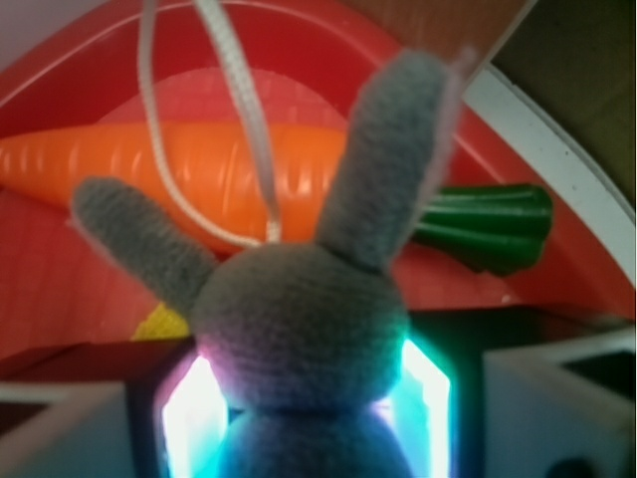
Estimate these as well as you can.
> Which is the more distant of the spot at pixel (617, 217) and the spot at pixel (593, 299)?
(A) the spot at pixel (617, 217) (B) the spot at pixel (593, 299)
(A)
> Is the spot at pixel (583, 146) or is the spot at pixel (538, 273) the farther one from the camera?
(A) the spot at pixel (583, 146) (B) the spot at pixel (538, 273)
(A)
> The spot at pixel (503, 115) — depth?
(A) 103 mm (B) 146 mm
(A)
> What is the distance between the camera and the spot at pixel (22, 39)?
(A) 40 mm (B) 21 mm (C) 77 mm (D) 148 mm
(C)
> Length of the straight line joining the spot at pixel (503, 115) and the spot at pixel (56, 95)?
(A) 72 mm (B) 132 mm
(B)
